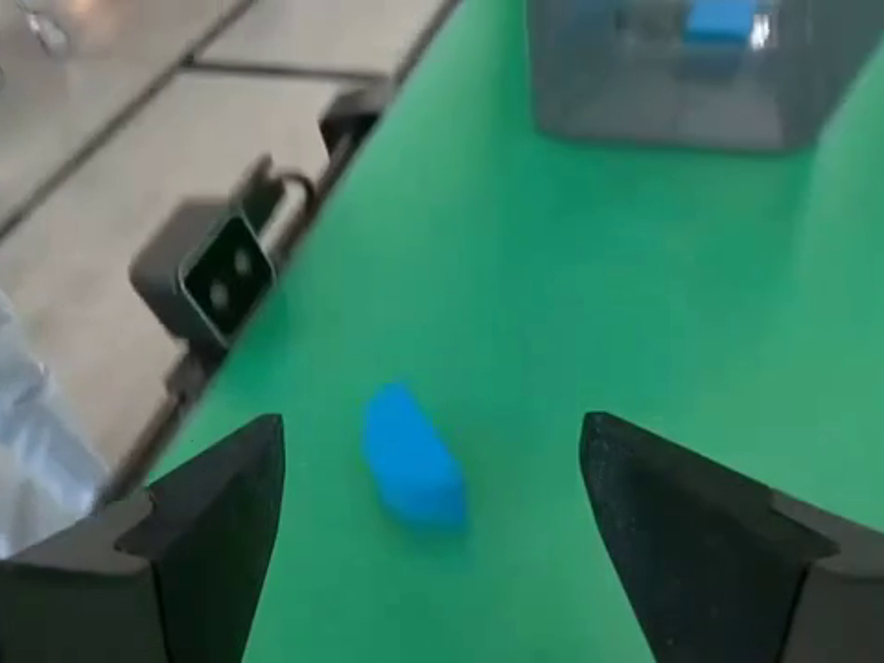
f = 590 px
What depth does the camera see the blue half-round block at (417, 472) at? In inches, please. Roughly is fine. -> 7 inches
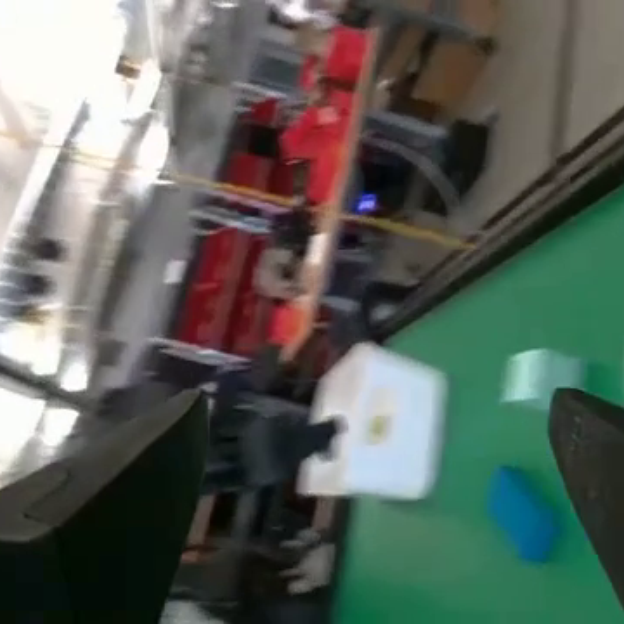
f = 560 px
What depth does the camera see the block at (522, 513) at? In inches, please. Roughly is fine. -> 13 inches
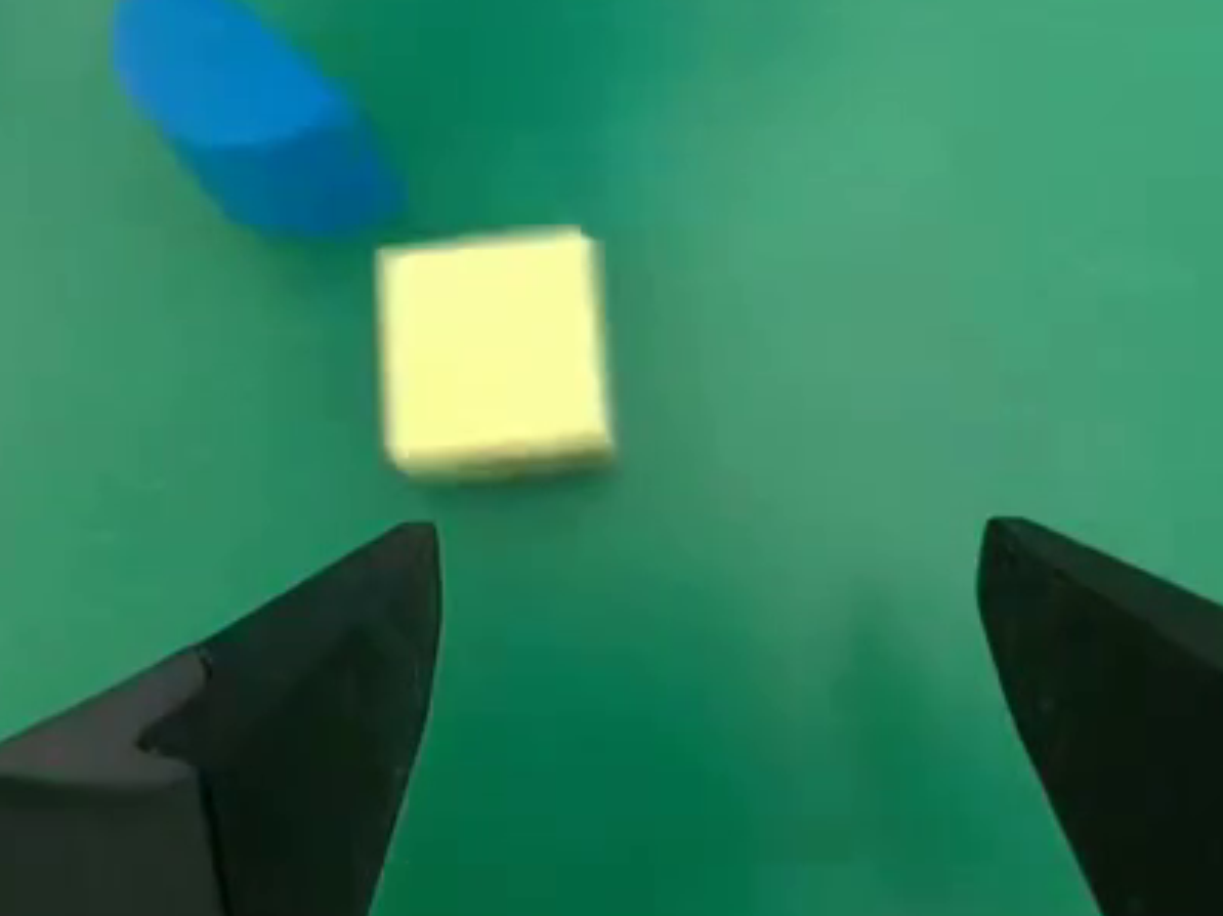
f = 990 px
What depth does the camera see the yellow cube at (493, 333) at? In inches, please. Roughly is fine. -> 6 inches
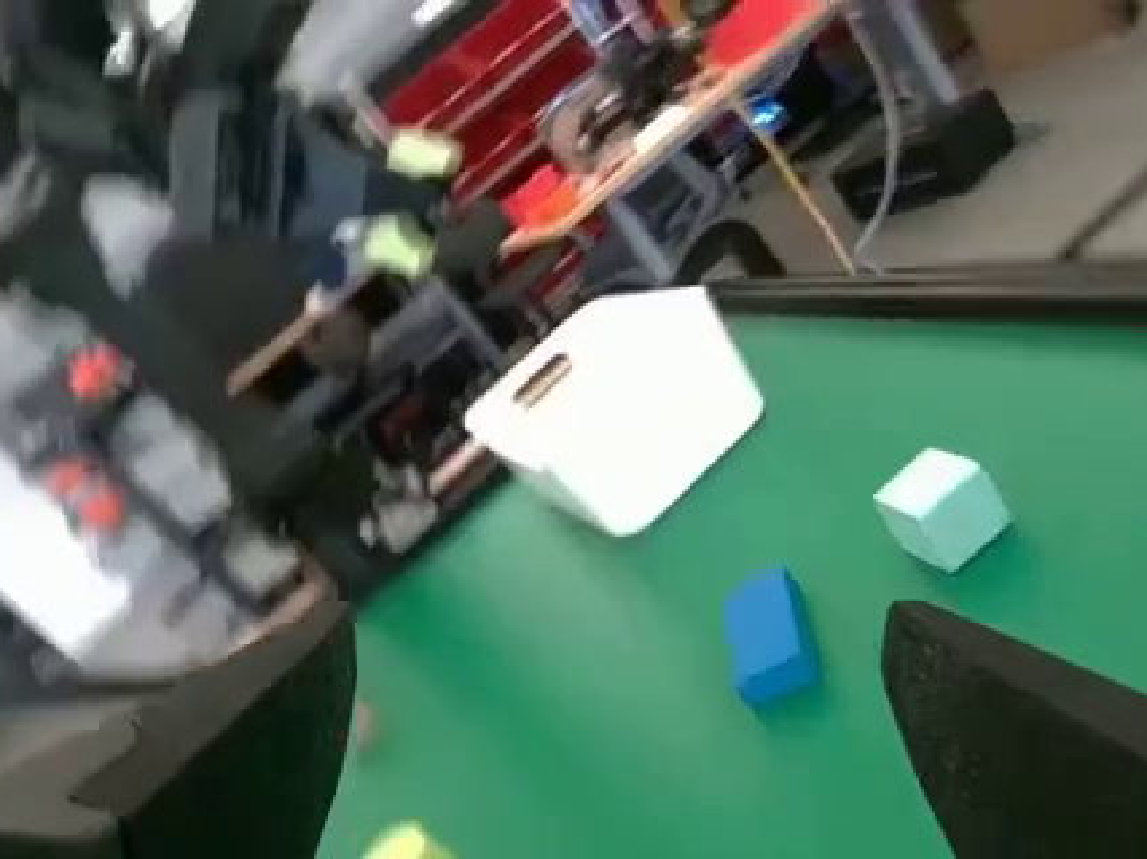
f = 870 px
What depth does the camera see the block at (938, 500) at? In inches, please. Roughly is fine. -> 12 inches
